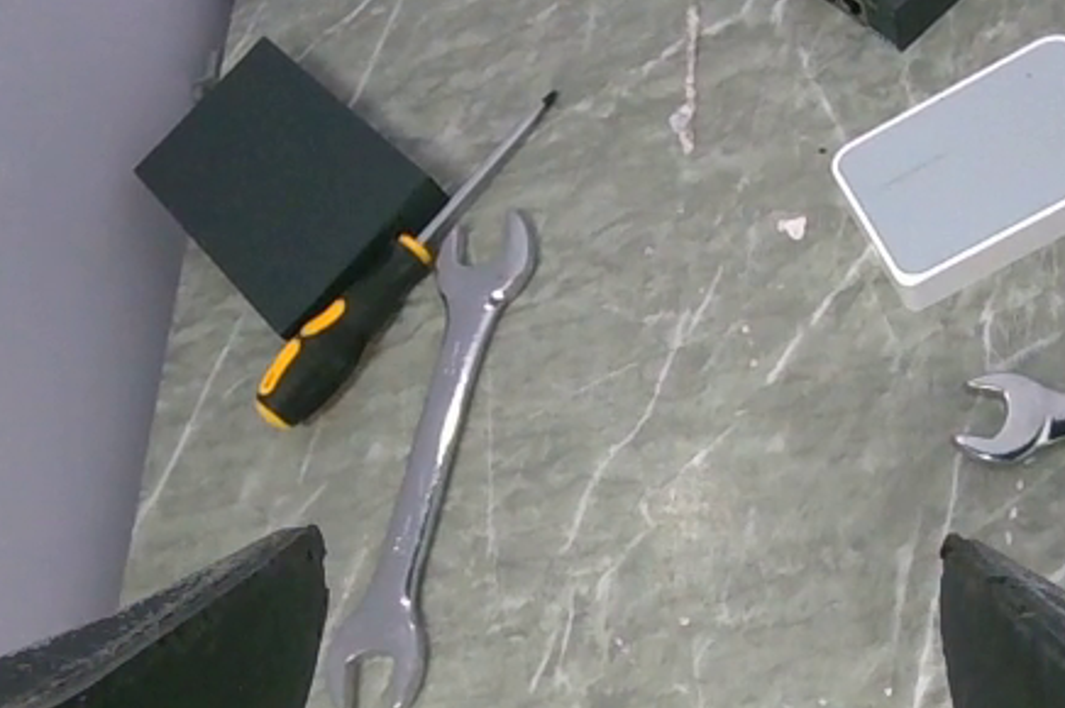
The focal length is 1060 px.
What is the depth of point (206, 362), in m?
0.518
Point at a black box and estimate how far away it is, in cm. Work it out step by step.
Position in the image: (291, 191)
Edges: (214, 260), (357, 117)
Size in the image = sqrt((357 - 214)**2 + (260 - 117)**2) = 202 px
Real size ~ 9.7 cm
Depth = focal length * real size / size in the image = 1060 * 9.7 / 202 = 50.9 cm
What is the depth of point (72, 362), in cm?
51.1
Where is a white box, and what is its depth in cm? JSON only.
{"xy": [1010, 159], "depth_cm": 39.2}
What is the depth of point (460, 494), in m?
0.443
